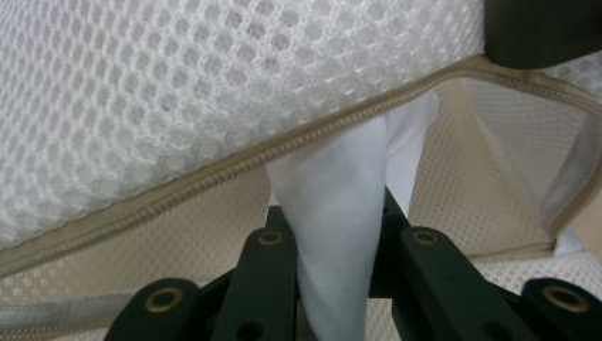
Operator: Depth to the spot at (114, 145), please.
Robot: 62 millimetres.
Operator: Tell me how much more distant the spot at (459, 164) is than the spot at (144, 206).
Robot: 134 millimetres.
Operator: For this image, determine the depth of the white cloth seen at (348, 164).
Robot: 72 millimetres.
Operator: What's the camera depth reading for the spot at (484, 71)?
Robot: 74 millimetres.
Operator: Depth to the spot at (399, 91), please.
Robot: 70 millimetres.
Operator: How far back from the lens is the spot at (358, 237)?
Robot: 72 millimetres.
Operator: What's the straight distance from the spot at (114, 145) over to the white cloth seen at (348, 164)?
Robot: 50 millimetres.
Operator: Depth estimate for the spot at (321, 208), please.
Robot: 73 millimetres.
